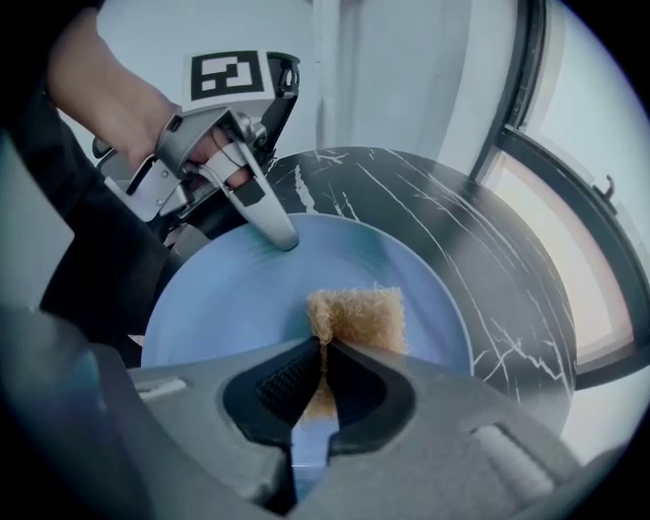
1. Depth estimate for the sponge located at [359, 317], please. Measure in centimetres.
10.4cm
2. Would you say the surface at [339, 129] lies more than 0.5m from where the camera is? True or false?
true
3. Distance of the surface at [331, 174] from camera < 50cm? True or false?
true
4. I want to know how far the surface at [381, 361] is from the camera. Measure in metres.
0.068m
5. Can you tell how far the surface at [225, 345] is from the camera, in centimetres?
10.8cm
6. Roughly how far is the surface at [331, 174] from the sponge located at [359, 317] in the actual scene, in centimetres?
28.3cm
